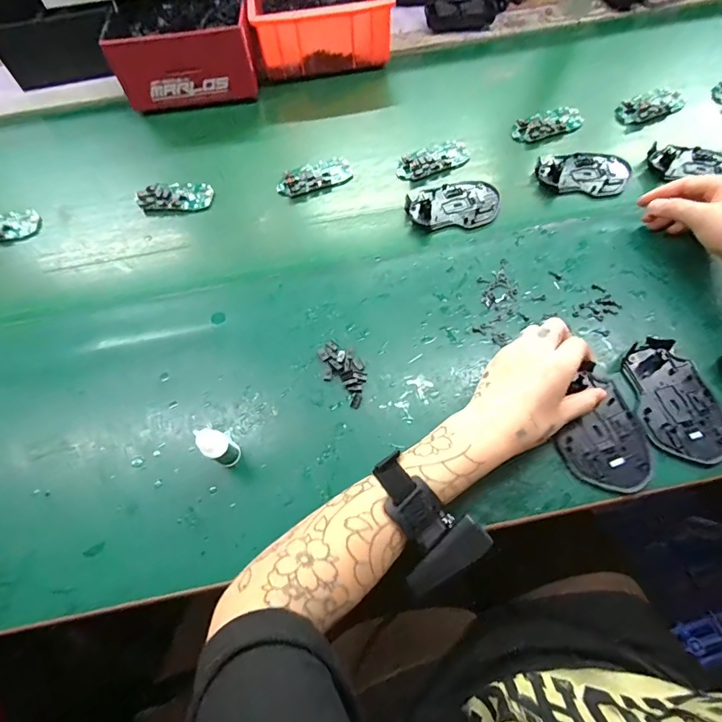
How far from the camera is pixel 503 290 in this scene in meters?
0.45

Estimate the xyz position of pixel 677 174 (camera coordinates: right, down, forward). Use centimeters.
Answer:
(40.1, -23.7, 53.3)

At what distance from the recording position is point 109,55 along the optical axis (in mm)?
555

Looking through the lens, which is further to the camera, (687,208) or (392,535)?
(687,208)

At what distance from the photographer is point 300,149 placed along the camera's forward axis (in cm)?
58.6

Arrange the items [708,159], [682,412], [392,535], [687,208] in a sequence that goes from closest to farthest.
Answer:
1. [392,535]
2. [682,412]
3. [687,208]
4. [708,159]

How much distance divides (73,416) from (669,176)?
74.0 centimetres

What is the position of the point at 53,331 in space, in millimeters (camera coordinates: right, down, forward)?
(-335, -33, 458)

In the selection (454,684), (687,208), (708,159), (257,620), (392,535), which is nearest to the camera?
(257,620)

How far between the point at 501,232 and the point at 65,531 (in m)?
0.54

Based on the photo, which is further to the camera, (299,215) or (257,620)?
(299,215)

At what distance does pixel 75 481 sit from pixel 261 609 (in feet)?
0.78

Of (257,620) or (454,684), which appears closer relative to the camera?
(257,620)

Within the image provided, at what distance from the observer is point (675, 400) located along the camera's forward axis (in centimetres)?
39.2

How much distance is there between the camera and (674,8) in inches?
28.13

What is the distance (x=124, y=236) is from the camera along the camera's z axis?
0.52 meters

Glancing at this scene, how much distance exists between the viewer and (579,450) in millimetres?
373

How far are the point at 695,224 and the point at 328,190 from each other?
0.41m

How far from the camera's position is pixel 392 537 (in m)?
0.30

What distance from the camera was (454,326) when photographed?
1.436ft

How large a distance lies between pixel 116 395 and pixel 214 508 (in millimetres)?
160

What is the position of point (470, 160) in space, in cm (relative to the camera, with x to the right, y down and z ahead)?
(14.4, -26.5, 55.5)

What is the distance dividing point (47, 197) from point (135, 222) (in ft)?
0.46
